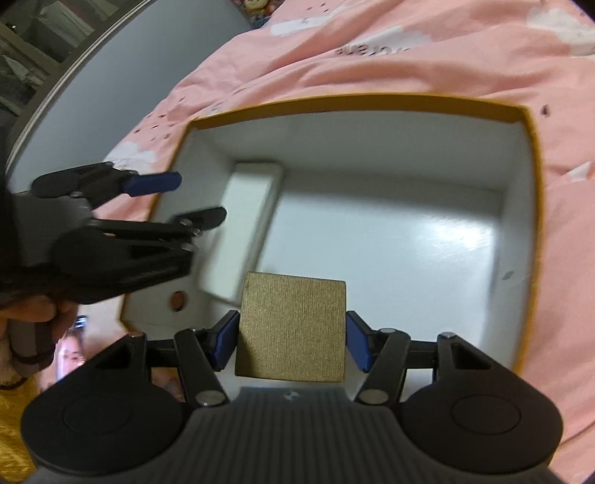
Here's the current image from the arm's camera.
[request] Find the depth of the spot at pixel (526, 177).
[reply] 11.2 cm
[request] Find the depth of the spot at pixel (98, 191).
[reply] 17.1 cm
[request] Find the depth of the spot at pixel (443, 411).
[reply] 4.7 cm
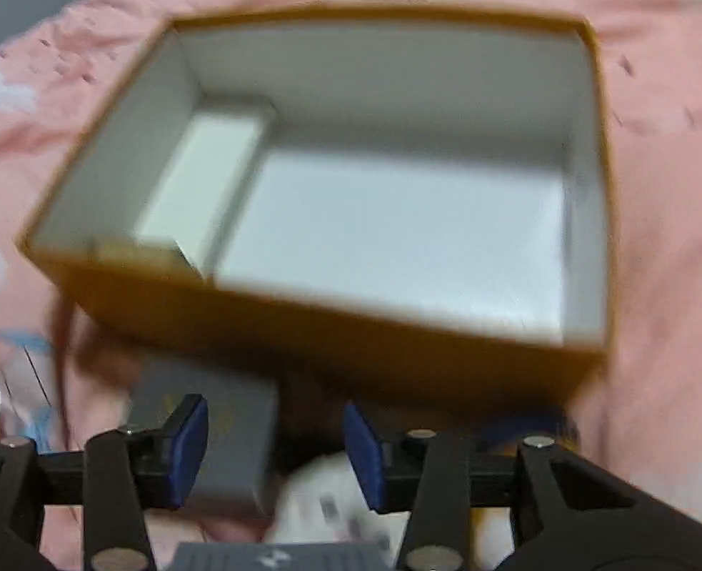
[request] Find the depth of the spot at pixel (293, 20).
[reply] 33.2 cm
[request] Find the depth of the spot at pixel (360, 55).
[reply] 34.7 cm
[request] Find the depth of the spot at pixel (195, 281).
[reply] 22.4 cm
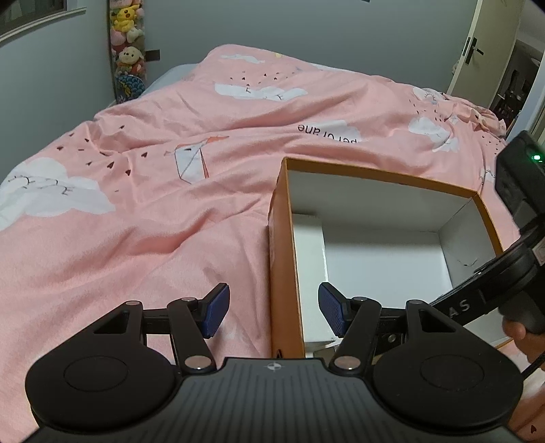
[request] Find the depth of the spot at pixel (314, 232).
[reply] 30.8 cm
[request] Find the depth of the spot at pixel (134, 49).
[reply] 121.9 cm
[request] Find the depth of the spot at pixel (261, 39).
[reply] 142.6 cm
